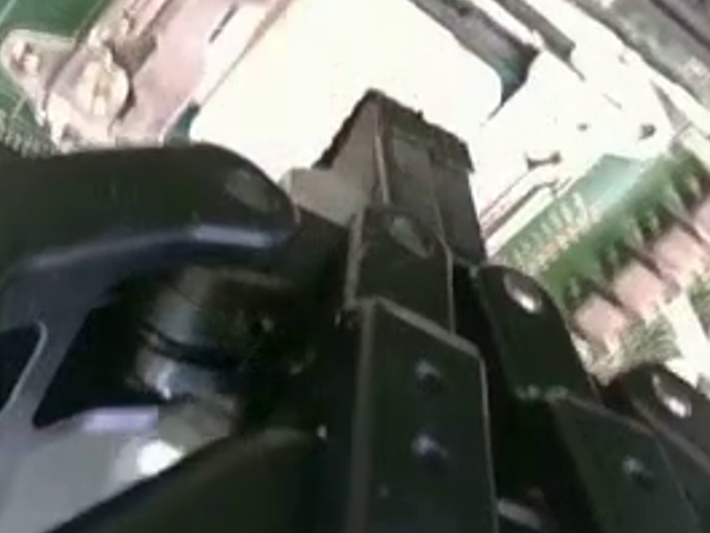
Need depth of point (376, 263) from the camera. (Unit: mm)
Close to 115 mm.
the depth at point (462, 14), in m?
The depth is 0.176 m.
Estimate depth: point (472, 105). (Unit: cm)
18.3 cm.
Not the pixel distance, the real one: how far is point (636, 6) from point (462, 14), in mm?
Estimated: 30 mm.
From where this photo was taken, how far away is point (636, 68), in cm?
About 18.6 cm.
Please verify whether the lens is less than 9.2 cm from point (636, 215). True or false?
false
